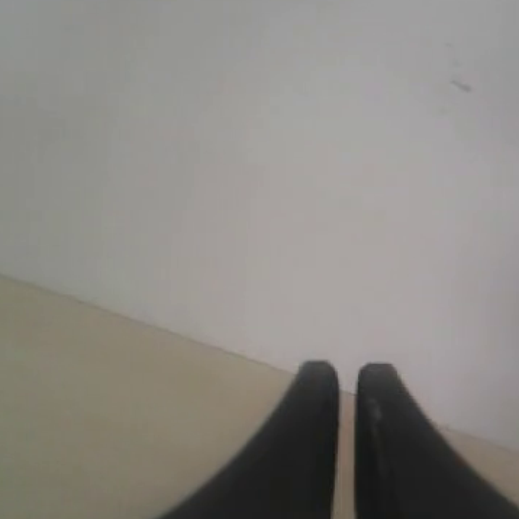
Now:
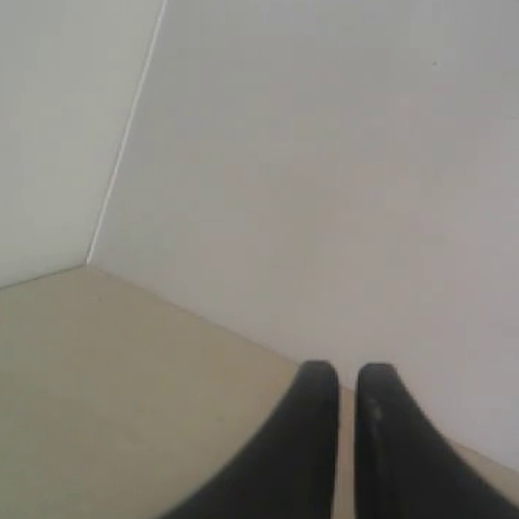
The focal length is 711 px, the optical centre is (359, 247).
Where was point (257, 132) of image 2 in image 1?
[4, 50]
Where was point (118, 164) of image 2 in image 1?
out of view
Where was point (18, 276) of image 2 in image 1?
out of view
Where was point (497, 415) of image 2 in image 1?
[298, 332]
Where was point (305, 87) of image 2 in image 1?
out of view
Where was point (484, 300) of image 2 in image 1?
[276, 221]
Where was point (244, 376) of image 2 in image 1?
[21, 323]
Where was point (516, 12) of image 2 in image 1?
out of view
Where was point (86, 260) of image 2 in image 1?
out of view
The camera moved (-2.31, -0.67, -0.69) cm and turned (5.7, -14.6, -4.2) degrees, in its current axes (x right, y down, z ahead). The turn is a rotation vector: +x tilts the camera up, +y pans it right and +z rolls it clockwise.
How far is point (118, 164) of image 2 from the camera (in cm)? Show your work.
Match in image 1: out of view, so can't triangulate
Estimated depth ≈ 65.7 cm
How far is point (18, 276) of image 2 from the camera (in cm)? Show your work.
Match in image 1: out of view, so can't triangulate
Estimated depth ≈ 60.7 cm
